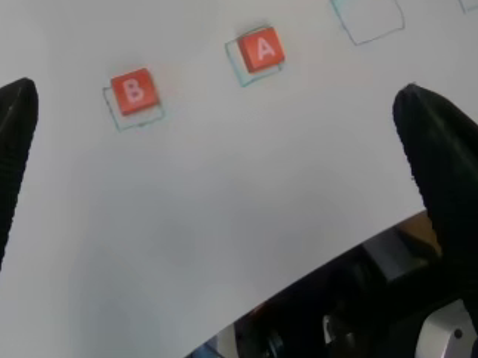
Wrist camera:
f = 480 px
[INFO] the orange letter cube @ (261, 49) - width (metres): 0.03
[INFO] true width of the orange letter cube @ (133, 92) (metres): 0.03
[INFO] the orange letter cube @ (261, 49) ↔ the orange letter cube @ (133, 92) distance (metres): 0.11
